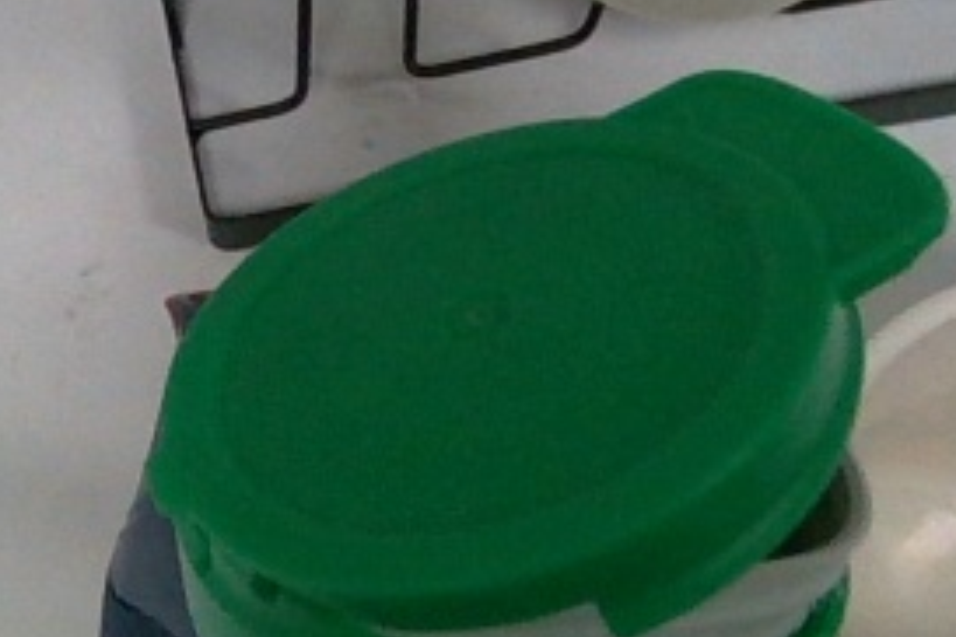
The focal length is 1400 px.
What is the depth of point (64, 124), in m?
0.314
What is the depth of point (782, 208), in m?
0.066
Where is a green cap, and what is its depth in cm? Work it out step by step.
Location: (541, 372)
Edge pixels: (189, 332), (816, 494)
Size in the image = √((816 − 189)² + (494 − 332)²) = 648 px
Real size ≈ 3.0 cm
Distance = focal length × real size / size in the image = 1400 × 3.0 / 648 = 6.5 cm
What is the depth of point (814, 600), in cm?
6.1
